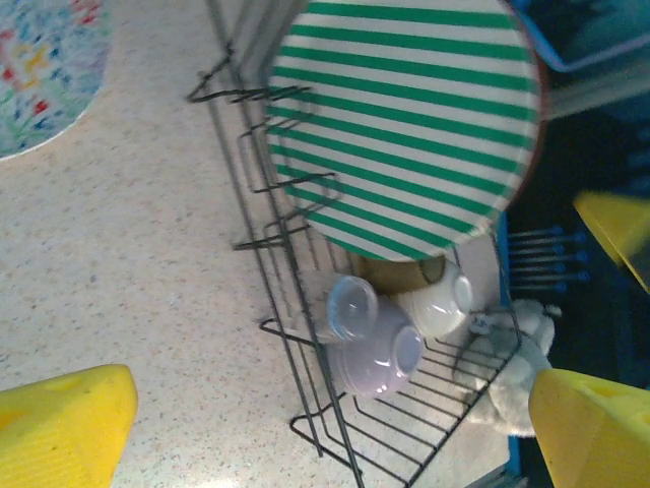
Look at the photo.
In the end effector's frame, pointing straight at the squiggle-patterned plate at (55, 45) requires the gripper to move up.
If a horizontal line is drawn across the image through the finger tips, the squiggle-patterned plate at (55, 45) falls above it.
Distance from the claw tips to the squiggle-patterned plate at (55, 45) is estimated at 34.1 centimeters.
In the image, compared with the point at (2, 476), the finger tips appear higher.
